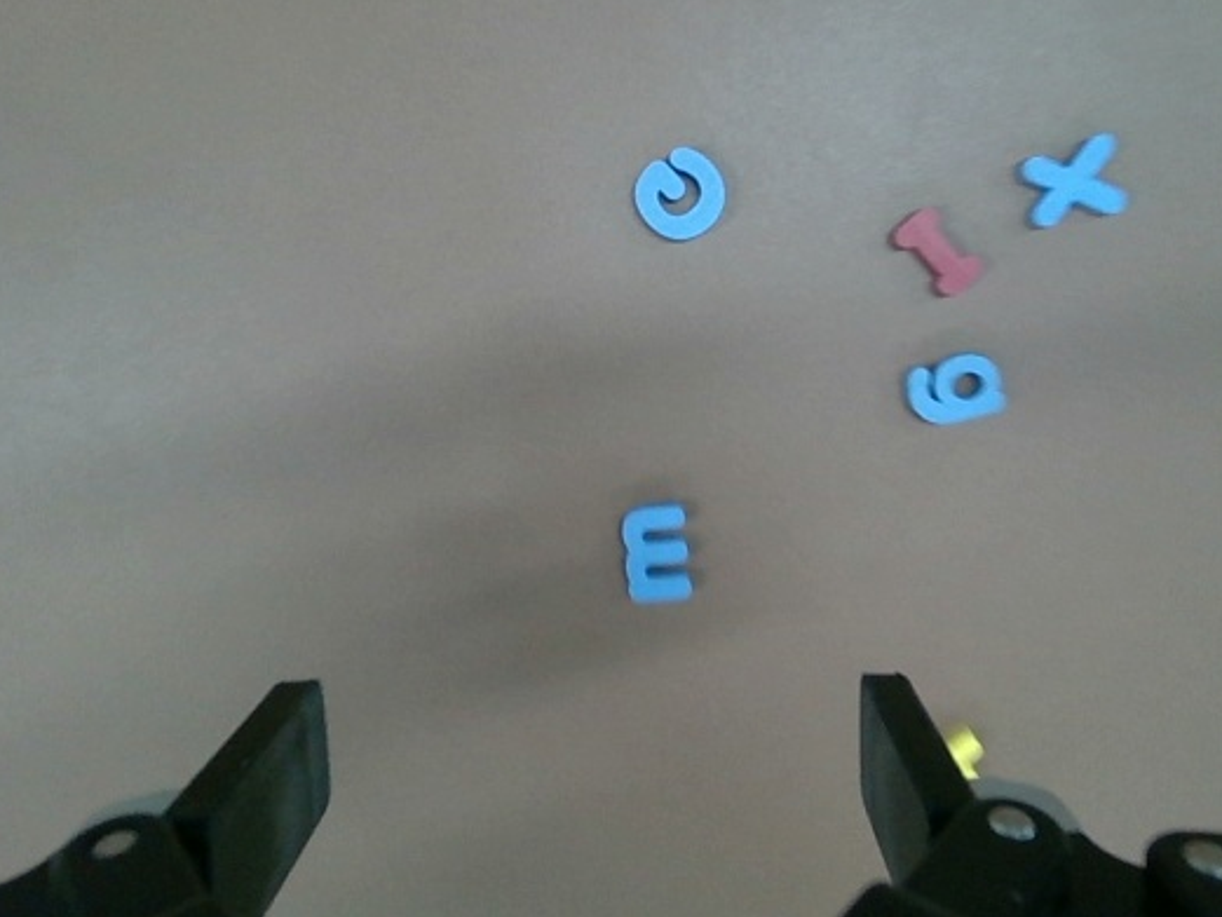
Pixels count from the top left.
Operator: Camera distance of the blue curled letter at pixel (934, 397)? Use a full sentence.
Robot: Measured from the camera, the blue curled letter at pixel (934, 397) is 34 cm away.
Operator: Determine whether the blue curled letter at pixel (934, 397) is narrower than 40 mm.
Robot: yes
